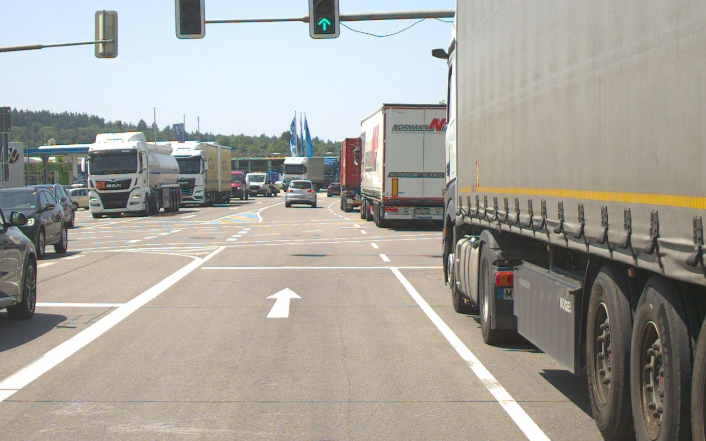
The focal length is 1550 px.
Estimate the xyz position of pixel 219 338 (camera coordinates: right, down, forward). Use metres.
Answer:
(-1.34, 1.18, 15.54)

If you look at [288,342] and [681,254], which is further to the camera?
[288,342]

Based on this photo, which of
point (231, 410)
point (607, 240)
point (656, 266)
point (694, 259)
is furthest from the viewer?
point (231, 410)

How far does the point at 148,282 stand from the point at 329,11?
10989 millimetres

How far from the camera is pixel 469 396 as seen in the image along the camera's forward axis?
11.4 m

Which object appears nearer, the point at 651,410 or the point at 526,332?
the point at 651,410

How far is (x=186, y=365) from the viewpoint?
13441 millimetres

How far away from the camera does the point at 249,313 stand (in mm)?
18615

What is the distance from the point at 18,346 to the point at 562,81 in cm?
663

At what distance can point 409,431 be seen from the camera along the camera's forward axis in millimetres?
9804

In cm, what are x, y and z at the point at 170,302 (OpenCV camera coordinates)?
(-240, 107, 2022)

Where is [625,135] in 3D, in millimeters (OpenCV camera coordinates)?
(1448, -452, 8229)

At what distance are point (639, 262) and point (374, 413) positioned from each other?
116 inches

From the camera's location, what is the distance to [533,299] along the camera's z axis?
44.6 ft

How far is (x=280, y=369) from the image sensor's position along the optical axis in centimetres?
1294

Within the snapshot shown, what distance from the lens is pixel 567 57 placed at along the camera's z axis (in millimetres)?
10172

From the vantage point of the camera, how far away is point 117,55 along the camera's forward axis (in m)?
44.0

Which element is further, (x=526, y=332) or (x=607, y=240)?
(x=526, y=332)

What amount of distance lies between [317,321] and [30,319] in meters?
3.24

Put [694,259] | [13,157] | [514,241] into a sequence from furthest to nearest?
[13,157], [514,241], [694,259]

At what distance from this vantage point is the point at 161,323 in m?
17.3

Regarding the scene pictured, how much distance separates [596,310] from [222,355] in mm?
5542

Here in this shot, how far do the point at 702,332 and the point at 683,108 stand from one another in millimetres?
996
